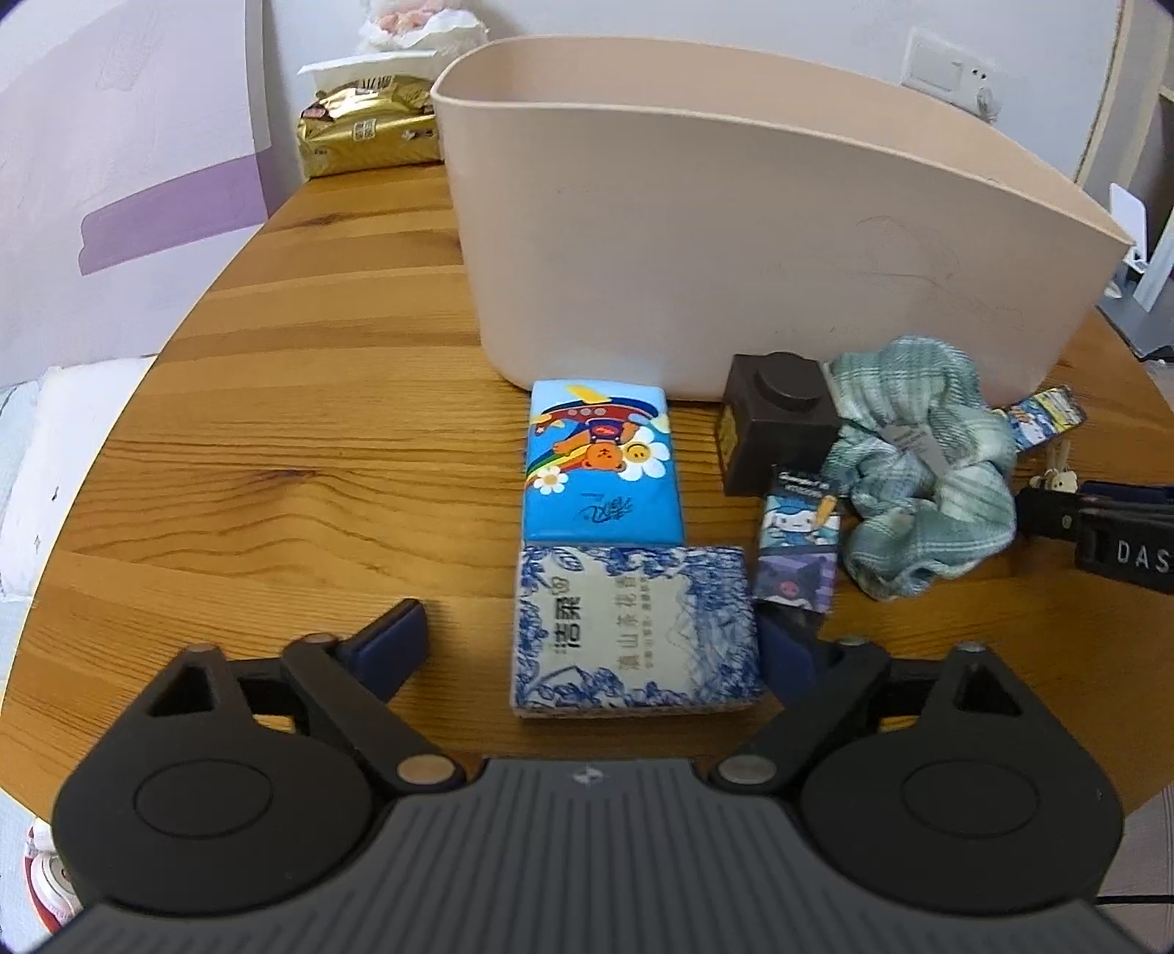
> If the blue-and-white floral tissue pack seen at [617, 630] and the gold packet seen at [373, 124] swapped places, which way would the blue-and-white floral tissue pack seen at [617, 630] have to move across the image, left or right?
left
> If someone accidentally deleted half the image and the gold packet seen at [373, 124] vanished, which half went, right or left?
left
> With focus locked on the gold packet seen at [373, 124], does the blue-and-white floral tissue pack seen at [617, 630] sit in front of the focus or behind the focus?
in front of the focus
